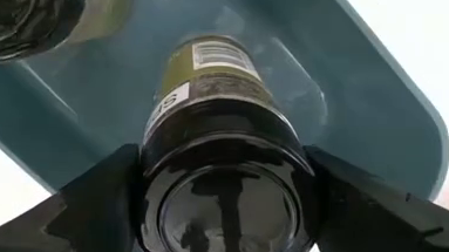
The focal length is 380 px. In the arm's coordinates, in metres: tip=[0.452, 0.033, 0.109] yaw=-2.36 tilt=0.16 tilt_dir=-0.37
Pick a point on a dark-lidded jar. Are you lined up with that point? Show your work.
Dark-lidded jar: pixel (226, 192)
Going straight down, the gripper lands at: (222, 161)
Gap right in the picture ≈ 0.000 m
Gap up in the picture ≈ 0.003 m
Picture right, in the arm's axes = (cos(yaw), sin(yaw)) = (cos(-2.36), sin(-2.36)) = (-0.710, -0.704)
Picture up, in the arm's axes = (-sin(yaw), cos(yaw)) = (0.704, -0.710)
Move = gap right × picture right + gap up × picture up = 0.000 × (-0.710, -0.704) + 0.003 × (0.704, -0.710) = (0.002, -0.002) m
Goal = tip + move = (0.452, 0.033) + (0.002, -0.002) = (0.454, 0.031) m
Distance to move = √(0.002² + (-0.002)²) = 0.003 m
Lined up (within 0.02 m)? 0.003 < 0.02, so yes
